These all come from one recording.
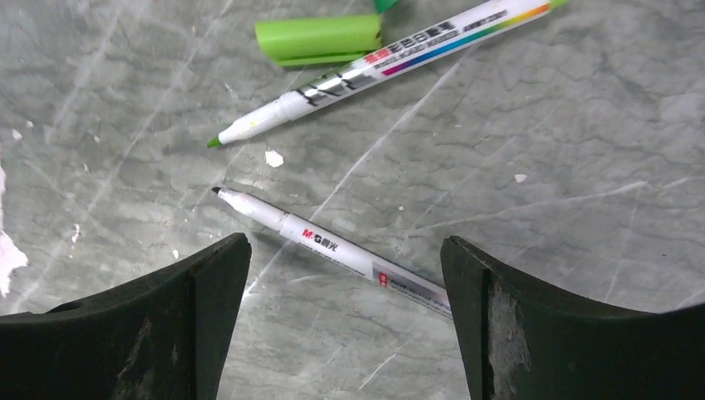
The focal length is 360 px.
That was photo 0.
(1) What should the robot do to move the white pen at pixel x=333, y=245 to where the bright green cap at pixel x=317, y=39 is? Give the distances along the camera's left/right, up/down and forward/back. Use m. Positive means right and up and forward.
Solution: (-0.003, 0.073, -0.035)
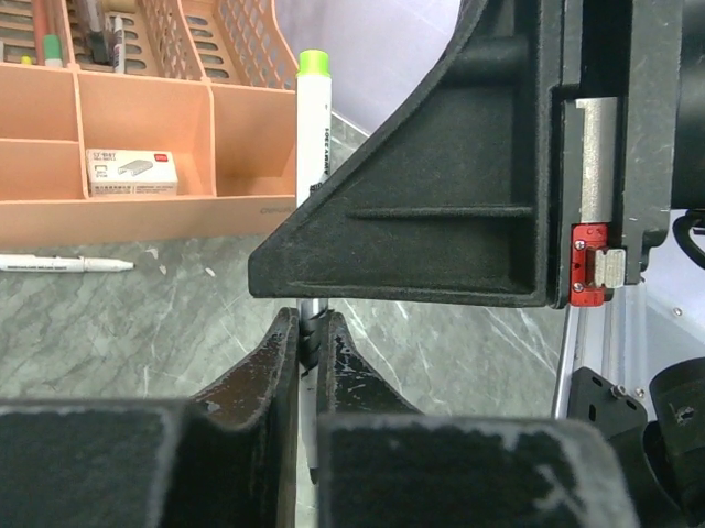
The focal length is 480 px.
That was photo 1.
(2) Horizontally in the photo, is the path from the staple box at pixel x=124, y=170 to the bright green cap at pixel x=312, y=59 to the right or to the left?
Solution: right
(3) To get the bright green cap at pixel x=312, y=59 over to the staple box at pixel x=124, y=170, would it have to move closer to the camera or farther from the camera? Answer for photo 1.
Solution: farther
